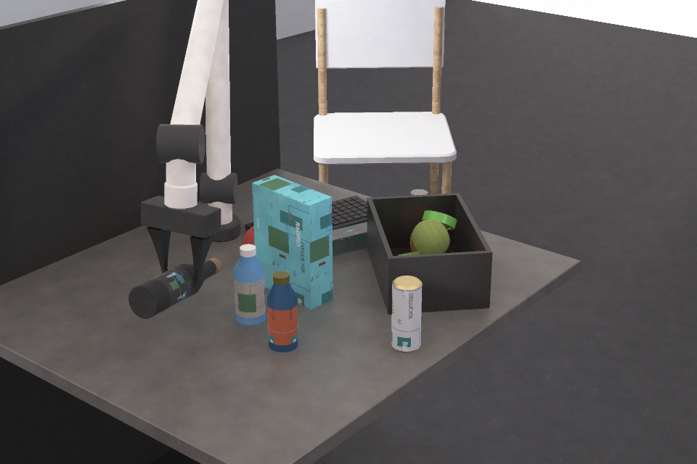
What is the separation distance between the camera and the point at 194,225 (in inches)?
78.97

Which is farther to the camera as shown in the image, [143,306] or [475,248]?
[475,248]

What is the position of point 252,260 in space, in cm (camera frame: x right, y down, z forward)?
(-17.9, 5.3, 212.8)

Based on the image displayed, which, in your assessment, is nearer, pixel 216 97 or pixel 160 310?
pixel 160 310

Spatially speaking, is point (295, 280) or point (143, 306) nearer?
point (143, 306)

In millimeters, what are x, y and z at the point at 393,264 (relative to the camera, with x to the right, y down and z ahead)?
(86, 61, 2158)

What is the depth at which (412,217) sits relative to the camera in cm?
244.5

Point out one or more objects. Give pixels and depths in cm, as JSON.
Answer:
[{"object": "box", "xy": [295, 237], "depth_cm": 218.8}]

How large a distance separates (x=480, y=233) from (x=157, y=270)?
0.675 metres

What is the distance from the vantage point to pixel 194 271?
6.757ft

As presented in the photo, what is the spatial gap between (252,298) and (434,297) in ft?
1.149

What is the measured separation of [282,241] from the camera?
2.221 m

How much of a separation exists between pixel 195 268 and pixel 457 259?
0.496 metres

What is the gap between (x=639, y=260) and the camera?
3.849 metres

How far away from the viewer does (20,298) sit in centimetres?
227.1

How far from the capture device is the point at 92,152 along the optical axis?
2.422 m

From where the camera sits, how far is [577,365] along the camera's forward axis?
3232 mm

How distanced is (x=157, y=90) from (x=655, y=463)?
4.915 ft
